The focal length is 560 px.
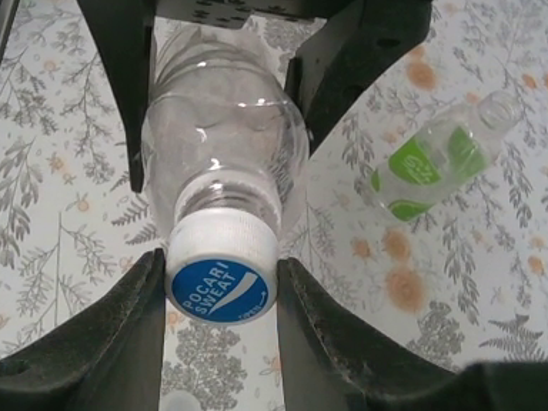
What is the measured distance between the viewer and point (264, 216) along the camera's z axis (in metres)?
0.154

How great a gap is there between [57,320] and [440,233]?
0.362m

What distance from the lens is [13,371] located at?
72 mm

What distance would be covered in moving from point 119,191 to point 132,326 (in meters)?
0.374

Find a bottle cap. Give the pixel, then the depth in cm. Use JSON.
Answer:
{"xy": [219, 286], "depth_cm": 14.1}

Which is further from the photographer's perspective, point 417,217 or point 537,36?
point 537,36

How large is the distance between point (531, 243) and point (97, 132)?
44.8 cm

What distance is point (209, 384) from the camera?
0.416 meters

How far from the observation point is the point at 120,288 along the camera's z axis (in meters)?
0.116

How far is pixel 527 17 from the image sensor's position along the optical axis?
2.551ft

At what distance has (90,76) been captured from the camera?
1.600ft

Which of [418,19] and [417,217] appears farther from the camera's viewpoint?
[417,217]

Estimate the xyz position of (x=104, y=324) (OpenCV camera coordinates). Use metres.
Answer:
(-0.029, 0.021, 0.095)

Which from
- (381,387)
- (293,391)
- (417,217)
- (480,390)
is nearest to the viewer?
(480,390)

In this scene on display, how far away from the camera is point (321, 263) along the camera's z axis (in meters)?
0.496

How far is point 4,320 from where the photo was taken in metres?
0.380

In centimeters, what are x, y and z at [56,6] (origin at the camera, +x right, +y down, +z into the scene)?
(-20.3, -18.6, 50.4)

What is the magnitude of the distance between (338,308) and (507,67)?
69.0 centimetres
